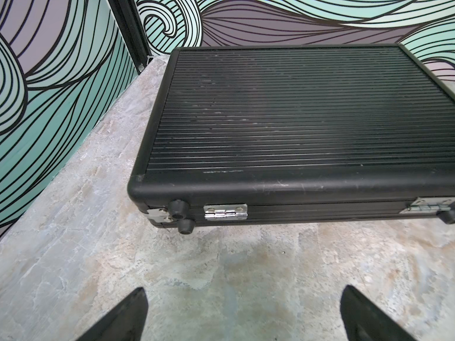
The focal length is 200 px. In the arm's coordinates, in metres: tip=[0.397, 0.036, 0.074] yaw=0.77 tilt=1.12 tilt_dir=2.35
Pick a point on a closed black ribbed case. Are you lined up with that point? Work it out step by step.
Closed black ribbed case: pixel (301, 122)
Where the gripper would land, going straight down: (246, 309)
Error right in the picture ≈ 0.052 m
Error up in the picture ≈ 0.128 m
Picture right, in the arm's axes = (cos(yaw), sin(yaw)) = (cos(0.77), sin(0.77)) = (0.718, 0.696)
Picture up, in the arm's axes = (-sin(yaw), cos(yaw)) = (-0.696, 0.718)
Move = error right × picture right + error up × picture up = 0.052 × (0.718, 0.696) + 0.128 × (-0.696, 0.718) = (-0.052, 0.128) m
Goal = tip + move = (0.397, 0.036) + (-0.052, 0.128) = (0.345, 0.164) m
Length of the move = √((-0.052)² + 0.128²) = 0.138 m
Lined up (within 0.02 m)? 0.138 ≥ 0.02, so no
